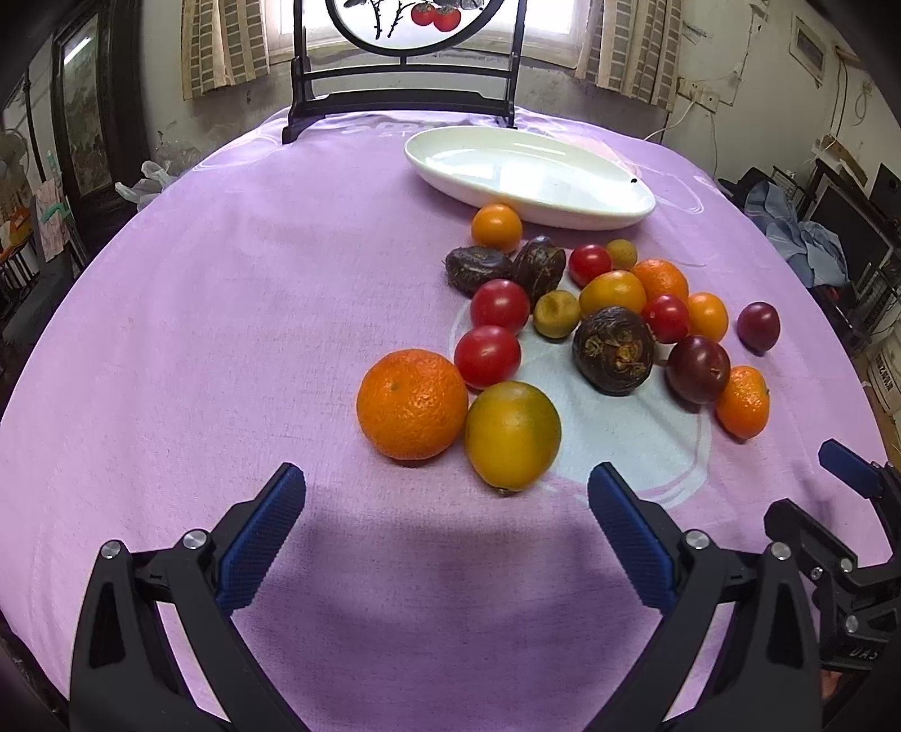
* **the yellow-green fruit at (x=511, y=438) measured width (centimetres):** 4
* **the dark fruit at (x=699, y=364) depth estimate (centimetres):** 15
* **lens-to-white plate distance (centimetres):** 31
